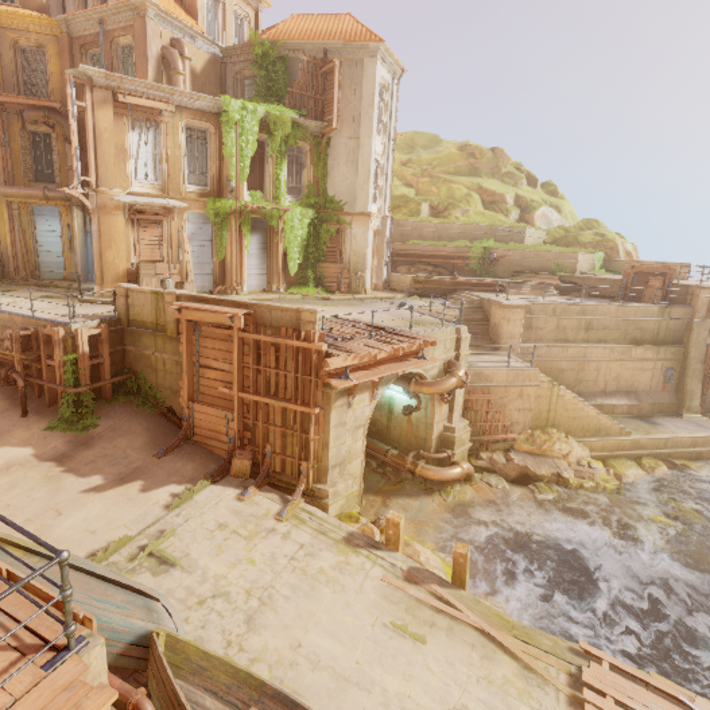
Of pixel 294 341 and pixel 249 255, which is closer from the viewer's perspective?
pixel 294 341

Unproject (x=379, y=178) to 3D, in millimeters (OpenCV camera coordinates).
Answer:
(1429, -10551, 25135)

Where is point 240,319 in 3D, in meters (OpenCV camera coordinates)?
(-3.28, -1.03, 12.21)

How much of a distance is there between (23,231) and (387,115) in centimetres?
2097

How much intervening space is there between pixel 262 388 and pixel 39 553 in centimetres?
620

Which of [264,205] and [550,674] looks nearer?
[550,674]

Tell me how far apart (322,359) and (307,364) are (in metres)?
0.52

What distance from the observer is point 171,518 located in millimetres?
11047

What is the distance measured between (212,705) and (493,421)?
1482 cm

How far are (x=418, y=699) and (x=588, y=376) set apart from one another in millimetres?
18869

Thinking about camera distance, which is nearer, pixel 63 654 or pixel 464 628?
pixel 63 654

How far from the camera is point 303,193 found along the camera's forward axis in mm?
23068

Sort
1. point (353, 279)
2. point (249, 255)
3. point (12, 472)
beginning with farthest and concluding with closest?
point (353, 279) > point (249, 255) > point (12, 472)

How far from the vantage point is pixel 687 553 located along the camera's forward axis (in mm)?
15919

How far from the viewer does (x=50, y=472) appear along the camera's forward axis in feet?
39.3

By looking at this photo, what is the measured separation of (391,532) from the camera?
11615 mm

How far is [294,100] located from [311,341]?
1595 cm

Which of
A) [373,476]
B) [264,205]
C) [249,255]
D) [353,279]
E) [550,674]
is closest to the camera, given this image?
[550,674]

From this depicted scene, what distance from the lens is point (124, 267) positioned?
18.6 m

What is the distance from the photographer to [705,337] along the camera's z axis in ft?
76.4

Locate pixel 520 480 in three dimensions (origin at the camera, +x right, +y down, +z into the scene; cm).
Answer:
(702, 526, 1874)

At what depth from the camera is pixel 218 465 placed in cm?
1309

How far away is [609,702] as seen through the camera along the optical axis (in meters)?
9.02
